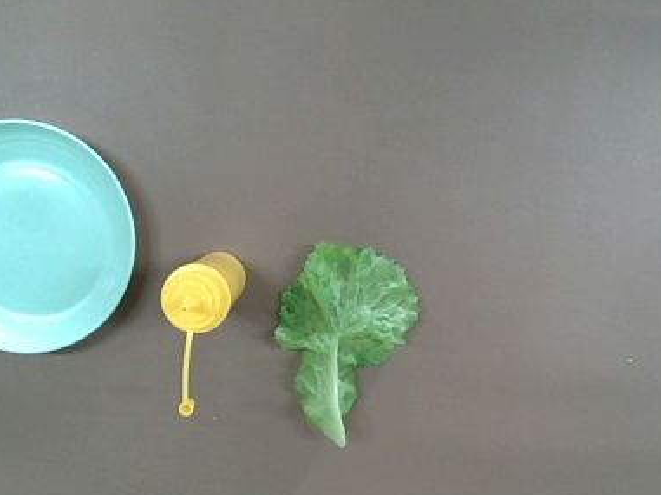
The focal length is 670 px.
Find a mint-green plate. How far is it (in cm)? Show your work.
Pixel: (21, 224)
Edge pixels: (19, 120), (19, 351)
Size in pixels = 351 − 120 = 231 px
Real size ≈ 20.0 cm
Distance from the camera = focal length × real size / size in pixels = 670 × 20.0 / 231 = 58.0 cm
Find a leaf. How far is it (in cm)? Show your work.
Pixel: (349, 311)
Edge pixels: (299, 393), (379, 255)
Size in pixels = √((379 − 299)² + (393 − 255)²) = 160 px
Real size ≈ 14.1 cm
Distance from the camera = focal length × real size / size in pixels = 670 × 14.1 / 160 = 59.0 cm
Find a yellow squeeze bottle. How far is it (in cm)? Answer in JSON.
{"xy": [202, 290], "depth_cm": 44.8}
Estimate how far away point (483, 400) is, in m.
0.613
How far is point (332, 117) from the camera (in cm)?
57.6
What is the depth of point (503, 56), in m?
0.566
